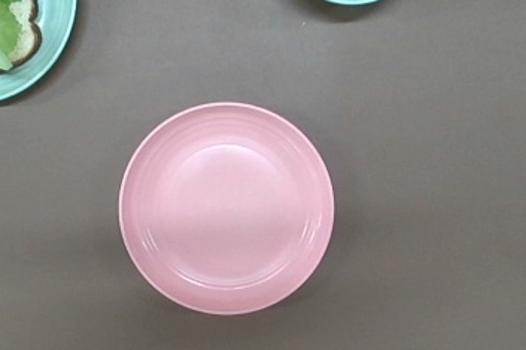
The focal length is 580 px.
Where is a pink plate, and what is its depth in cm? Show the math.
Pixel: (224, 186)
Opposite edges: (119, 208), (333, 208)
Apparent span = 333 − 119 = 214 px
Real span ≈ 19.7 cm
Distance from the camera = focal length × real span ÷ apparent span = 580 × 19.7 ÷ 214 = 53.4 cm
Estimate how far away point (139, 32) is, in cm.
53.8
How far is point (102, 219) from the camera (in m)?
0.561
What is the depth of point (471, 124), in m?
0.544
